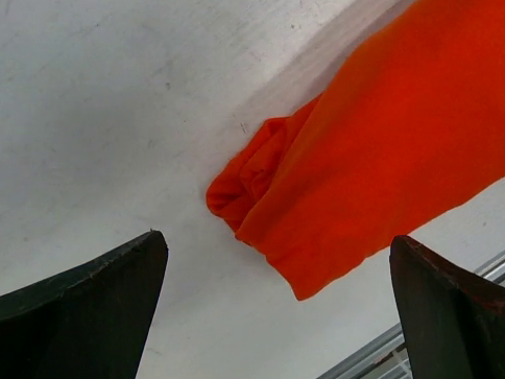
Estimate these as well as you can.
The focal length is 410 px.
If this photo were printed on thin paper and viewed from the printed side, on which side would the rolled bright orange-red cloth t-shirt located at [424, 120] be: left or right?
Right
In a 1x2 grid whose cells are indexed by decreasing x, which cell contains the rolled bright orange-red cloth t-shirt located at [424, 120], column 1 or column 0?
Column 0
